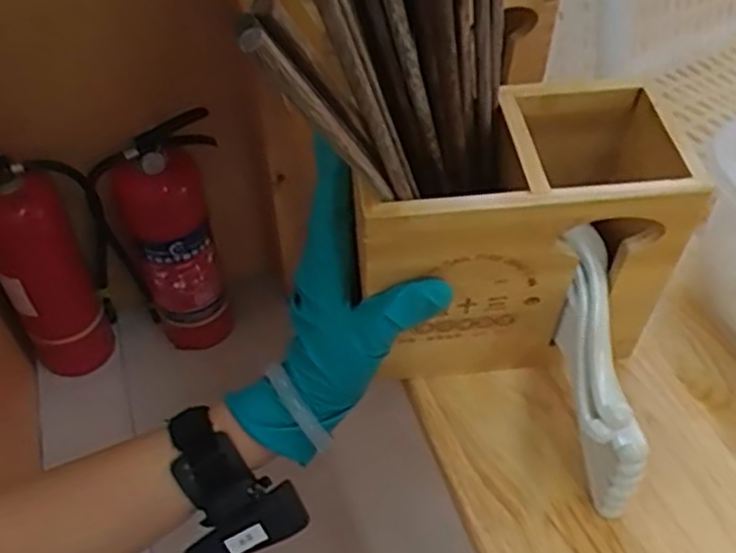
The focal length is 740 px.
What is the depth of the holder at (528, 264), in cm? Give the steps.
Edge pixels: (353, 198), (712, 198)
Actual size ≈ 20.2 cm
Size in pixels = 712 − 353 = 359 px
Depth = focal length × actual size / size in pixels = 740 × 20.2 / 359 = 41.6 cm
